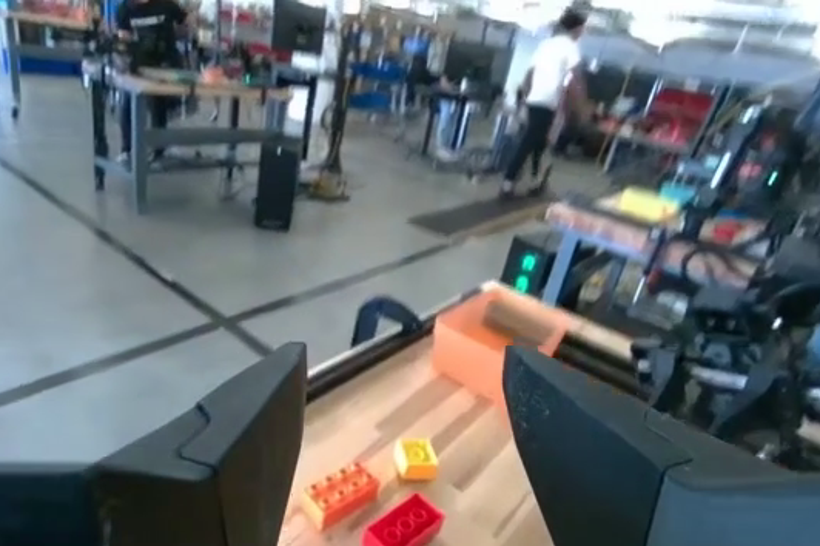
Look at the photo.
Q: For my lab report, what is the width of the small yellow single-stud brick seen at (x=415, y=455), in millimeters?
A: Best guess: 39 mm.
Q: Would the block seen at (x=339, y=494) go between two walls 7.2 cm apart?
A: Yes.
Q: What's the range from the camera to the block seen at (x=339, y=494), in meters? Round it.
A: It's 0.42 m away.
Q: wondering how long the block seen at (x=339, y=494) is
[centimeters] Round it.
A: Probably 7 cm.
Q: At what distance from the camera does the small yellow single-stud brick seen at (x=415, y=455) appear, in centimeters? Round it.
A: About 48 cm from the camera.
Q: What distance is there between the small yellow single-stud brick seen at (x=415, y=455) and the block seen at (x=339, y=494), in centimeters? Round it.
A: Roughly 9 cm.
